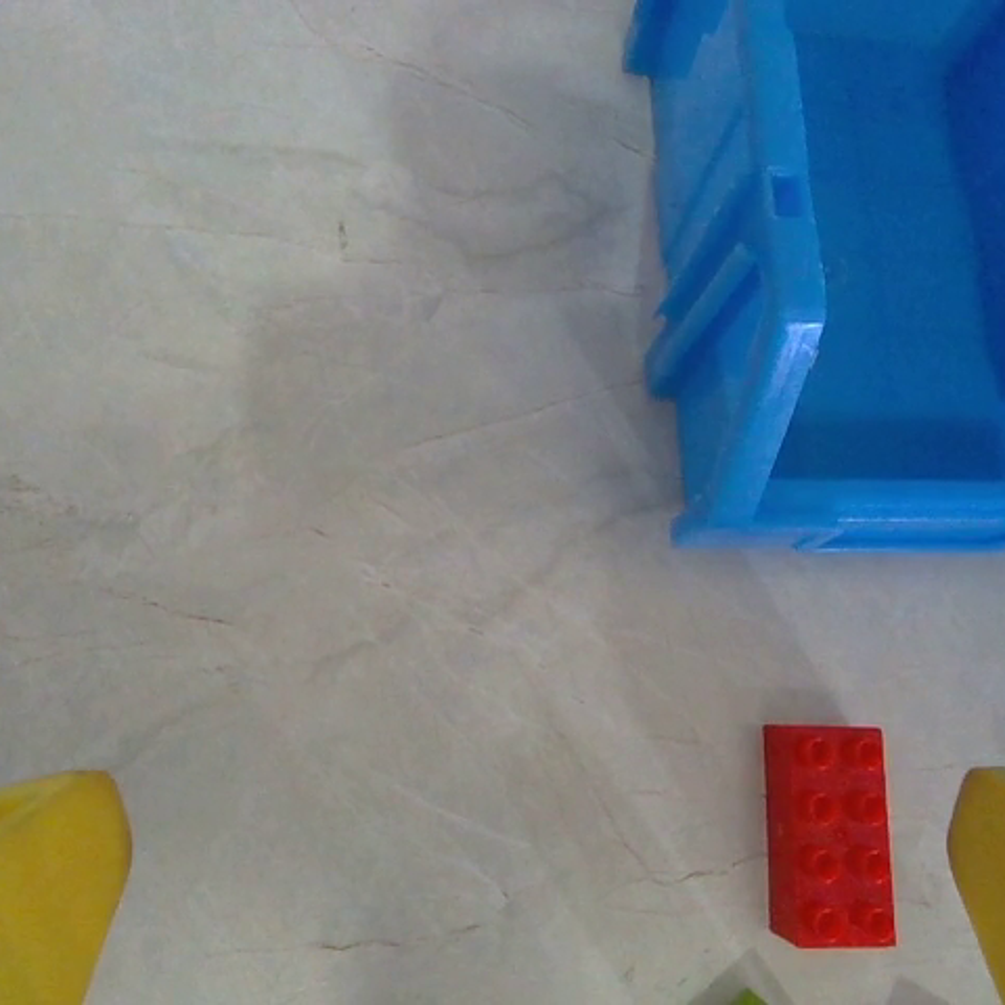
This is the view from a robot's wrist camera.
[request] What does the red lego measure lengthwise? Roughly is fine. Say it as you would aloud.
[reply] six centimetres
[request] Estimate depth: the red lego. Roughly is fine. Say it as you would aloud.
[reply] twenty-five centimetres
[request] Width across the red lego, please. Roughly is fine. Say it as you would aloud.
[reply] four centimetres
